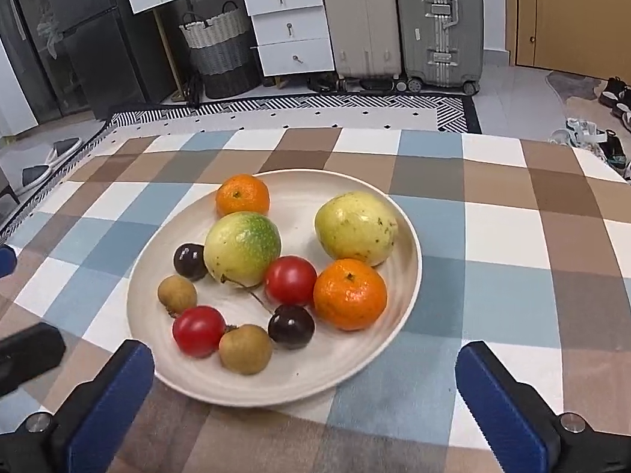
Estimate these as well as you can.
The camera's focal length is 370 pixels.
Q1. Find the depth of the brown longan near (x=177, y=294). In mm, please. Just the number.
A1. 265

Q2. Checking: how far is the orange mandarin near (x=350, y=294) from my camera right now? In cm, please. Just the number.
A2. 23.0

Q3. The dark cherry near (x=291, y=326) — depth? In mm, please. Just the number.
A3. 234

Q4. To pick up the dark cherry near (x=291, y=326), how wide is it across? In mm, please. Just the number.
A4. 30

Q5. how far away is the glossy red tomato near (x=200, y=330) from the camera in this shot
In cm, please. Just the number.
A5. 23.9

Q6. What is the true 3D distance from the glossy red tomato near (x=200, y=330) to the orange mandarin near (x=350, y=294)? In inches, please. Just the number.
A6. 4.1

